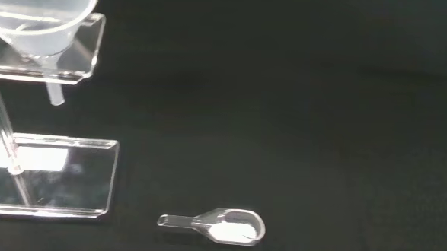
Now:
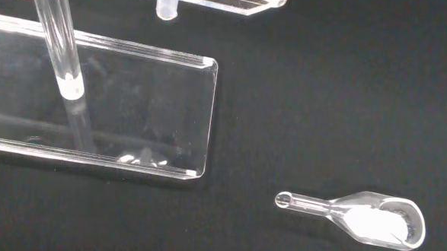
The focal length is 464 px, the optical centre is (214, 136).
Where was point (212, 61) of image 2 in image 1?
[115, 142]
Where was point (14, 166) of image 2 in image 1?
out of view
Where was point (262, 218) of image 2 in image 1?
[150, 236]
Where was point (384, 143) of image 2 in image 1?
[238, 180]
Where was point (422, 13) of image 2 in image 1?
[262, 99]
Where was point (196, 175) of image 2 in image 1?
[102, 212]
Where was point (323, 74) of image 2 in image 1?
[193, 143]
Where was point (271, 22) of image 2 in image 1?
[156, 115]
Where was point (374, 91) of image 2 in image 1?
[230, 149]
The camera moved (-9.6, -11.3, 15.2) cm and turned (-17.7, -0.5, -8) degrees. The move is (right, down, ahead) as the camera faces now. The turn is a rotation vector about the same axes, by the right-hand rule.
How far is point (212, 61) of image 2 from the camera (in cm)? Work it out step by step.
Same point in image 1: (115, 142)
Lens distortion: small
With the camera's turn undone = (115, 142) rotated by (17.7, 0.5, 8) degrees = (125, -20)
Shift in x = 125 - 212 = -87 px
Pixels from centre = 125 - 214 = -89 px
Depth = (focal length * move right - pixels from centre * move ahead) / shift = (464 * (-9.6) - (-89) * 15.2) / (-87) = (-4454.4 - (-1352.8)) / (-87) = -3101.6 / (-87) = 35.7 cm
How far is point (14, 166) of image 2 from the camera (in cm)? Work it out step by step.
Same point in image 1: out of view, so can't triangulate
Estimated depth: about 30.5 cm
